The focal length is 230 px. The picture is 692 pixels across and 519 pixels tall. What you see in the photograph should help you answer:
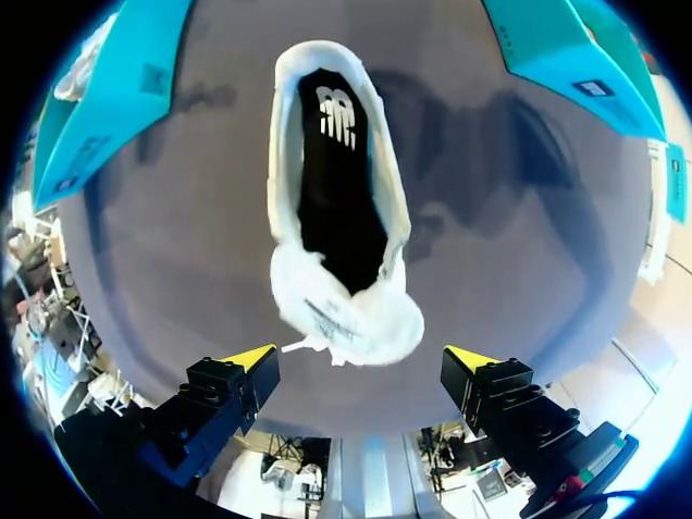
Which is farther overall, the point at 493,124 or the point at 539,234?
the point at 539,234

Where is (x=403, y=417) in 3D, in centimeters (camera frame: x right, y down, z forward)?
(10.7, 31.0, 36.2)

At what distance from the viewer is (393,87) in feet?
0.576

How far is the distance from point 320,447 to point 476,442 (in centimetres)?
160.2

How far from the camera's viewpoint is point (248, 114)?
186 millimetres

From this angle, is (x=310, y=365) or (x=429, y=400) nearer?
(x=310, y=365)

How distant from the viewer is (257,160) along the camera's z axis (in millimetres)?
206

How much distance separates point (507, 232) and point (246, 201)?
0.989ft

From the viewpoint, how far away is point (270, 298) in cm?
26.5

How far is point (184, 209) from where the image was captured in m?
0.223

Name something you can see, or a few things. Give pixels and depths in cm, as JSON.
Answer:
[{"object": "shoe", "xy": [341, 249], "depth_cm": 22.2}]

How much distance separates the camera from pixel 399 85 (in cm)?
17.4

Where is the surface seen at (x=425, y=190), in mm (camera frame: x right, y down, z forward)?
(80, -70, 215)

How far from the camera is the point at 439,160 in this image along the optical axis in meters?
0.202

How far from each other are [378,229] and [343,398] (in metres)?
0.293

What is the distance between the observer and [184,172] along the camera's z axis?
0.206 meters

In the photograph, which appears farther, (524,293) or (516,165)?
(524,293)

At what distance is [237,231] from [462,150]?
0.841 ft
